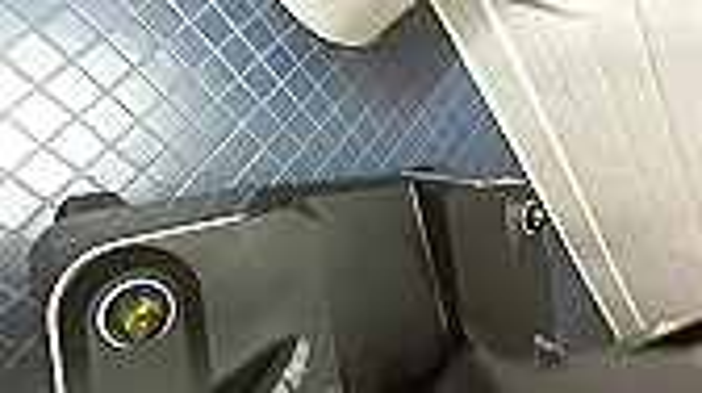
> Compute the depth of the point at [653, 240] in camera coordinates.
84.9 cm
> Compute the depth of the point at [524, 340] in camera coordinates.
56.0 cm
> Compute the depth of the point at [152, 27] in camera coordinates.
54.0 cm
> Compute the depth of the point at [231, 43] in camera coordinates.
60.3 cm
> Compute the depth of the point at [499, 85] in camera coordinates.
81.0 cm
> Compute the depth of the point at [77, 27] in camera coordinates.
49.1 cm
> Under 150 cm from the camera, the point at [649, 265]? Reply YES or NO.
YES
